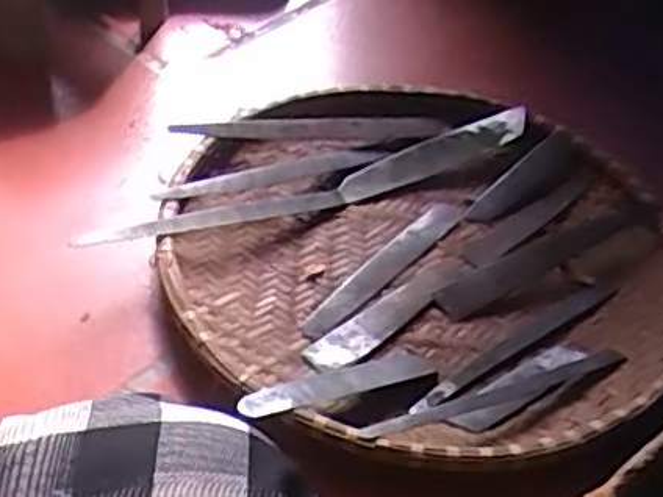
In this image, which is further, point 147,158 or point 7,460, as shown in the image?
point 147,158

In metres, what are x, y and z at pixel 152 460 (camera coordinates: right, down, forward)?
(-0.061, 0.073, 0.315)

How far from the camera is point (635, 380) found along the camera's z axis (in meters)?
0.535

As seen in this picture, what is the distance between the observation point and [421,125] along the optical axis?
0.675 m

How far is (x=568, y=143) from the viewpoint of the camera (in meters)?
0.673

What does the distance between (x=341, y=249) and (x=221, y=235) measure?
79mm

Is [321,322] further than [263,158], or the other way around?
[263,158]

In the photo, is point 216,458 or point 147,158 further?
point 147,158

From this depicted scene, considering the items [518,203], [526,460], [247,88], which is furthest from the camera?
[247,88]

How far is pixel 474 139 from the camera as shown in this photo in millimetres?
675

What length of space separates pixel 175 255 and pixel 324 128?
162mm

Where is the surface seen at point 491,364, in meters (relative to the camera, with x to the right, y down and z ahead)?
(0.094, 0.069, 0.546)

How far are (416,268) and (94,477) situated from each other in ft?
1.062

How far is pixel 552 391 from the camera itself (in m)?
0.528

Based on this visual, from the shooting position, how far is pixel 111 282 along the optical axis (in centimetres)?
55.1

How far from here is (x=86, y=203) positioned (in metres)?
0.607

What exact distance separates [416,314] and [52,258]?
0.224 meters

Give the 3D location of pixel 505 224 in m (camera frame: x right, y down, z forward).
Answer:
(0.118, -0.016, 0.627)

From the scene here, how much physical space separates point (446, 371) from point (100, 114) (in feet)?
1.051

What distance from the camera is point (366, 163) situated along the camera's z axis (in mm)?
654

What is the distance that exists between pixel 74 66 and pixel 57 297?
0.275 m

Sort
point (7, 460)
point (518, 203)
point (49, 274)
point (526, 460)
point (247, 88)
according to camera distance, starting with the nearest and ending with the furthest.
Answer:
1. point (7, 460)
2. point (526, 460)
3. point (49, 274)
4. point (518, 203)
5. point (247, 88)

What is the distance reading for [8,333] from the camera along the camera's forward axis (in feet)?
1.720
